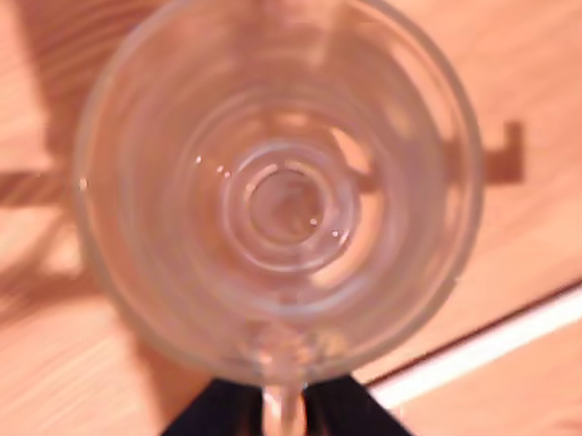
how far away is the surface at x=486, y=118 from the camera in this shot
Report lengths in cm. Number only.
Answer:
23.3
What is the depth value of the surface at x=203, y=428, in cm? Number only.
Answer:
9.9
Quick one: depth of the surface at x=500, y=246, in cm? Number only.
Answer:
23.6
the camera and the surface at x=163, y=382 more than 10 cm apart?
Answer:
Yes
